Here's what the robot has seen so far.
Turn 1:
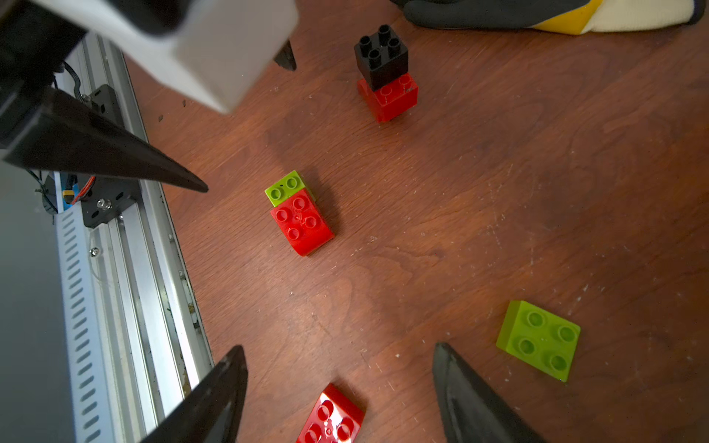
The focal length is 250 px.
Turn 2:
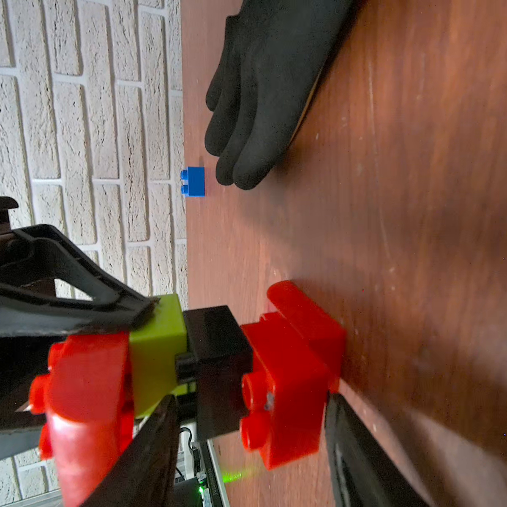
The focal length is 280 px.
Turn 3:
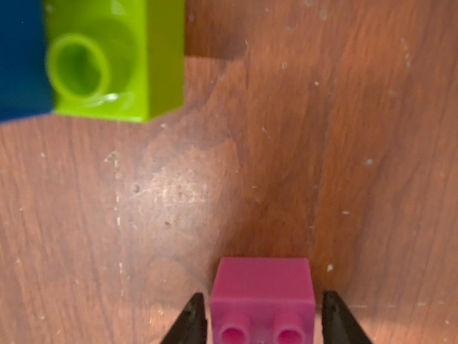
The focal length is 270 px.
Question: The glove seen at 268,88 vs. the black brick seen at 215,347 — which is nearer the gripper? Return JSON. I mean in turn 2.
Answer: {"estimate": "black brick"}

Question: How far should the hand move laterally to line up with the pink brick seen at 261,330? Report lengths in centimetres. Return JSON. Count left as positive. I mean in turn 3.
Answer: {"left_cm": 0.2}

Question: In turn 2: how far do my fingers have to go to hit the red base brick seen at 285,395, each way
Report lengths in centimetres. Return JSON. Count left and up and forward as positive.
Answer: {"left_cm": -0.9, "up_cm": 1.1, "forward_cm": -0.3}

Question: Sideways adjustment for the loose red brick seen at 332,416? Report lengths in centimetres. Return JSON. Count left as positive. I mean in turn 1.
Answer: {"left_cm": 0.7}

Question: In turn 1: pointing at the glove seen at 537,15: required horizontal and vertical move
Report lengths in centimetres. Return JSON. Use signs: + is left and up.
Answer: {"left_cm": -16.0, "up_cm": 13.6}

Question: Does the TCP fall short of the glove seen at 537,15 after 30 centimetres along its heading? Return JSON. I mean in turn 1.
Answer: {"estimate": false}

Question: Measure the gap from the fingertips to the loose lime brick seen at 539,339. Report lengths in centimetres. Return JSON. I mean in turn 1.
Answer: {"estimate_cm": 12.9}

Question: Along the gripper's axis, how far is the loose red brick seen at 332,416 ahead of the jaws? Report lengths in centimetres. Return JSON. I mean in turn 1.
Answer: {"estimate_cm": 2.9}

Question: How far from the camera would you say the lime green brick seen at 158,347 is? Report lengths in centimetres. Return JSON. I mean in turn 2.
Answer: {"estimate_cm": 10.8}

